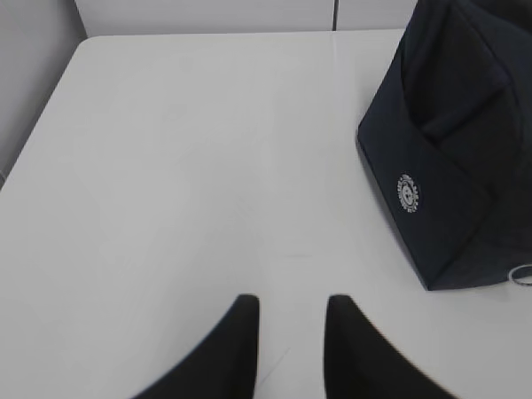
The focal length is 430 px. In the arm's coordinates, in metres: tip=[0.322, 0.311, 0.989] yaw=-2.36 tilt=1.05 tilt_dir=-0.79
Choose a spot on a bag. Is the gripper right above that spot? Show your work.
Bag: pixel (462, 136)
Spot straight below the gripper: below the image
Gap right in the image ~ 0.124 m
Gap up in the image ~ 0.186 m
Image right, in the arm's axes = (cos(yaw), sin(yaw)) = (cos(-2.36), sin(-2.36)) = (-0.710, -0.704)
Image up, in the arm's axes = (-sin(yaw), cos(yaw)) = (0.704, -0.710)
Move = gap right * image right + gap up * image up = 0.124 * (-0.710, -0.704) + 0.186 * (0.704, -0.710) = (0.043, -0.219) m
Goal = tip + move = (0.322, 0.311) + (0.043, -0.219) = (0.365, 0.092) m
Distance to move = sqrt(0.043**2 + (-0.219)**2) = 0.223 m
Lined up (within 0.02 m)? 0.223 >= 0.02, so no
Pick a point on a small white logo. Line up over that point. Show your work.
Small white logo: pixel (409, 195)
Spot straight below the gripper: below the image
Gap right in the image ~ 0.107 m
Gap up in the image ~ 0.196 m
Image right, in the arm's axes = (cos(yaw), sin(yaw)) = (cos(-2.36), sin(-2.36)) = (-0.710, -0.704)
Image up, in the arm's axes = (-sin(yaw), cos(yaw)) = (0.704, -0.710)
Move = gap right * image right + gap up * image up = 0.107 * (-0.710, -0.704) + 0.196 * (0.704, -0.710) = (0.062, -0.214) m
Goal = tip + move = (0.322, 0.311) + (0.062, -0.214) = (0.384, 0.097) m
Distance to move = sqrt(0.062**2 + (-0.214)**2) = 0.223 m
Lined up before the move (within 0.02 m)? 0.223 >= 0.02, so no
